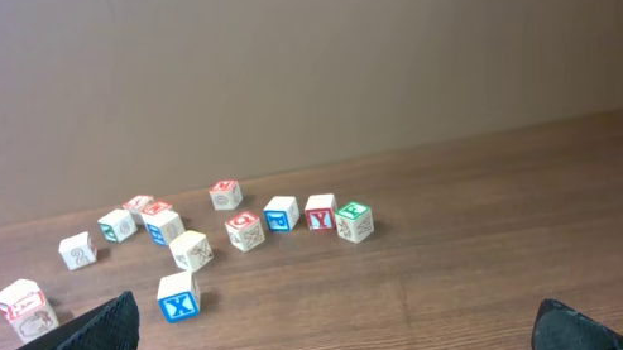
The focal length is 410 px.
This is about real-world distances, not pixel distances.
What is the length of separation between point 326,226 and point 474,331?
0.668ft

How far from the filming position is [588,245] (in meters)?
0.359

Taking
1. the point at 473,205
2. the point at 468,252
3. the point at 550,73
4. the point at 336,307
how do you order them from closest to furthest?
the point at 336,307, the point at 468,252, the point at 473,205, the point at 550,73

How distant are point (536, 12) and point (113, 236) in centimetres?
64.4

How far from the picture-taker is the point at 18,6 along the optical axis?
0.533m

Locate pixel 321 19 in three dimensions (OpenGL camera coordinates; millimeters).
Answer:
(14, 208, -545)

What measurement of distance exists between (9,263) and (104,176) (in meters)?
0.161

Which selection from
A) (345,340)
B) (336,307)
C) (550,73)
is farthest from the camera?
(550,73)

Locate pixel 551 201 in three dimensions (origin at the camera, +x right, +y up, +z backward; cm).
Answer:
(26.2, -2.9, -43.0)

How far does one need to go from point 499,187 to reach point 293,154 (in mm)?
297

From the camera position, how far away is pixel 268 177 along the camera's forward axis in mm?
631

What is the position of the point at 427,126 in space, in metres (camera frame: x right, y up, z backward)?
(0.178, 0.073, -0.613)

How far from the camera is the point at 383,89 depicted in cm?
58.7

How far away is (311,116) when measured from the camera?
60.3 centimetres

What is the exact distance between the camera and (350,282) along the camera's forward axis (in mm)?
384

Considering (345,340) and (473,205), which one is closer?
(345,340)

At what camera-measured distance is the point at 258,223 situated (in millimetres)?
467

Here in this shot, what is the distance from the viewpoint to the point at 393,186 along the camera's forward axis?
52.8 cm

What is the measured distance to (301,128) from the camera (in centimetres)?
61.0

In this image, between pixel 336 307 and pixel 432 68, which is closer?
pixel 336 307

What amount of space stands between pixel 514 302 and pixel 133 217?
471mm

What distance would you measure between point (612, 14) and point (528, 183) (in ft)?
0.983

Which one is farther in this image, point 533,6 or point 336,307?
point 533,6
